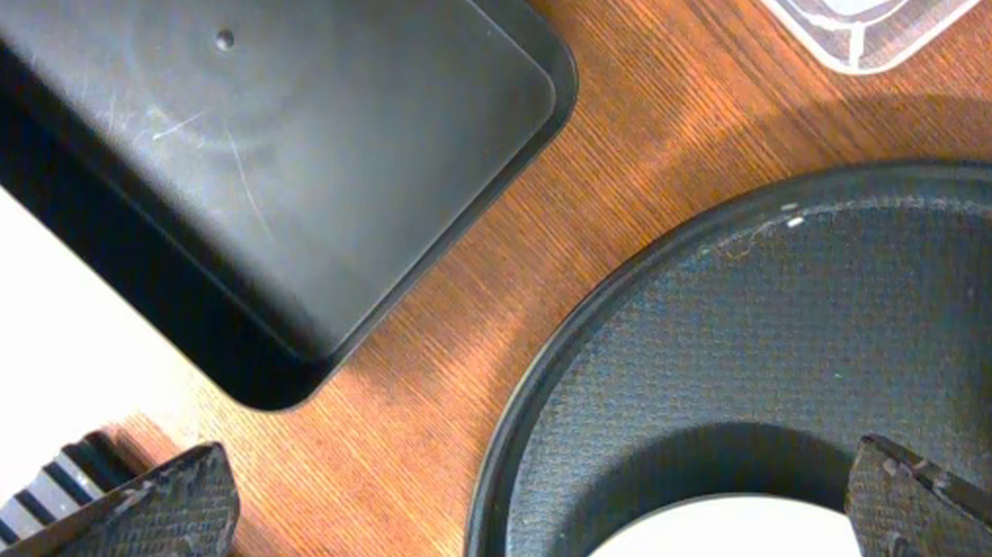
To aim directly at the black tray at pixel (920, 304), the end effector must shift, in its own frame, down.
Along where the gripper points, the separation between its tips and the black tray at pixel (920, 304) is 16 cm.
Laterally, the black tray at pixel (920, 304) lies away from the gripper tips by 16 cm right.
